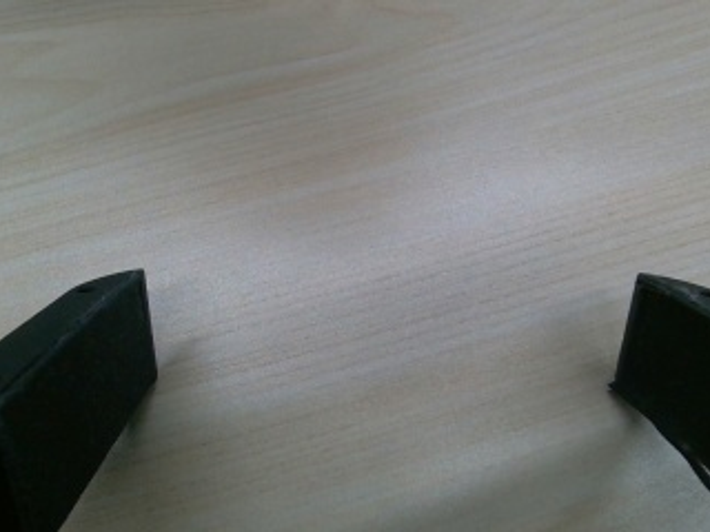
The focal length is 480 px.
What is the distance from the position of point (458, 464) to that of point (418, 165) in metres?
0.072

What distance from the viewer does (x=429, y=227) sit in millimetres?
117

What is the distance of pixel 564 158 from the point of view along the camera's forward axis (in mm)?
127

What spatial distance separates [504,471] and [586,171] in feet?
0.254

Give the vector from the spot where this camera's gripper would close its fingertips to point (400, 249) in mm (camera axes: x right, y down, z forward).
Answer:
(4, -11, 1)

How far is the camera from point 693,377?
0.074 m

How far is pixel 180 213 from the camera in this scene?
117mm

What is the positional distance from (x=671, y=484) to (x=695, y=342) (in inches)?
1.51

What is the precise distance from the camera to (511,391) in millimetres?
100

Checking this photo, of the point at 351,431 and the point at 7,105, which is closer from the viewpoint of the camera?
the point at 351,431

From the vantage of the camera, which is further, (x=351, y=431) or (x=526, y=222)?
(x=526, y=222)

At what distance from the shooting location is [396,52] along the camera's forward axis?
14.3cm

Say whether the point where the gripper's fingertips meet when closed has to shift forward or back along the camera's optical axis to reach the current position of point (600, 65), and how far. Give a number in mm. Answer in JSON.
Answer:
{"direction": "forward", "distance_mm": 28}

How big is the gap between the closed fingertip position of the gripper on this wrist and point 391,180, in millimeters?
31

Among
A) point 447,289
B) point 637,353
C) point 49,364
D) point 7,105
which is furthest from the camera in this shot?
point 7,105

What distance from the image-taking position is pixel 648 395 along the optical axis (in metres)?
0.082

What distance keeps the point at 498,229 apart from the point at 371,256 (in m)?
0.031

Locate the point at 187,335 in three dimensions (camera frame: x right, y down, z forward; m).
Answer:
(-0.037, 0.015, 0.104)

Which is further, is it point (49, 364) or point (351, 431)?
point (351, 431)

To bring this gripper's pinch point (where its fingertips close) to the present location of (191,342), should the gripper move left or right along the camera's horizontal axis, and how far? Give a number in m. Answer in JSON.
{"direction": "left", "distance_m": 0.042}

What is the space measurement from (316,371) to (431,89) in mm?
86

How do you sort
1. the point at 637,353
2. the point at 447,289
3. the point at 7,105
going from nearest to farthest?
1. the point at 637,353
2. the point at 447,289
3. the point at 7,105

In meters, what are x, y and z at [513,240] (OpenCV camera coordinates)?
(0.038, -0.006, 0.116)

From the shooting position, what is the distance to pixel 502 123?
132mm

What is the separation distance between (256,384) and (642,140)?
0.117 meters

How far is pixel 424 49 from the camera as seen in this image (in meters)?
0.144

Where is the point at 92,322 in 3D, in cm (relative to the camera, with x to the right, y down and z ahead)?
(-3.8, 0.8, 6.8)
